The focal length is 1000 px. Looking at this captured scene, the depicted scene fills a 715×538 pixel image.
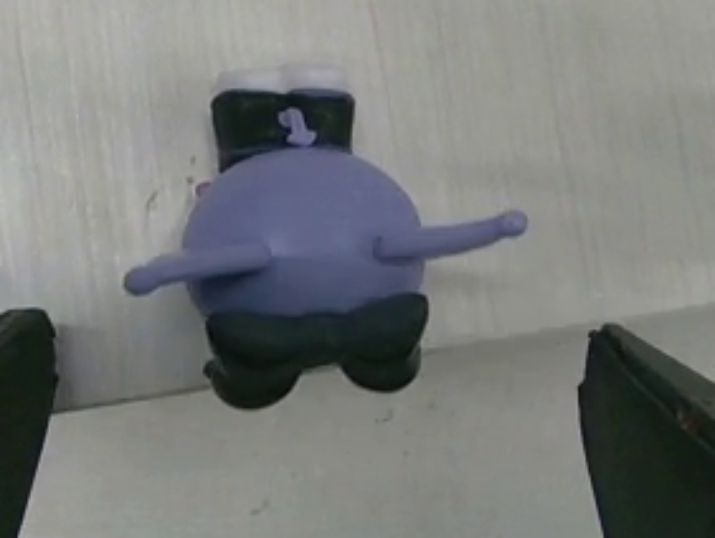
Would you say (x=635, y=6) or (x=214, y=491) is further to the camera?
(x=214, y=491)

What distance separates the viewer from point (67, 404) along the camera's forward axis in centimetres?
16.5

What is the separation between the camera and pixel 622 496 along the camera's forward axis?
0.13 m

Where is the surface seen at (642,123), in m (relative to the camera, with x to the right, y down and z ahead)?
(0.054, -0.028, 0.188)

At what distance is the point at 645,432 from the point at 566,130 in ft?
0.26

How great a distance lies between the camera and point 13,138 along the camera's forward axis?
166mm

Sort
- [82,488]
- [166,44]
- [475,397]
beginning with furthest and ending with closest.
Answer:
[475,397]
[82,488]
[166,44]

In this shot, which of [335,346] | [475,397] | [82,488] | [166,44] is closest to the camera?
[335,346]

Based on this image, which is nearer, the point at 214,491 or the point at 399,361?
the point at 399,361

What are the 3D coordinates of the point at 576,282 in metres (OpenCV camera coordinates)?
(0.040, 0.002, 0.183)

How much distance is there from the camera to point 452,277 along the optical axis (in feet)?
0.59

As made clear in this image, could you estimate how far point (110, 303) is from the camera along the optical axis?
0.17 metres

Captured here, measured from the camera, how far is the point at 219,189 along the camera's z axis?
14.5 cm

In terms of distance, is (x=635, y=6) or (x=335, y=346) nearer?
(x=335, y=346)

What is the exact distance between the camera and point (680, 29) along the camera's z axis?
19.1 cm

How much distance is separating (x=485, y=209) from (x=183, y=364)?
6.0 cm

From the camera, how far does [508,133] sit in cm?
18.3

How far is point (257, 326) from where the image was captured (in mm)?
134

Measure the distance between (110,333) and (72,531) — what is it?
14.15 inches

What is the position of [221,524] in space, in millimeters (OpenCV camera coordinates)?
(-68, 128, 506)

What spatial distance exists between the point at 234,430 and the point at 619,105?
360mm
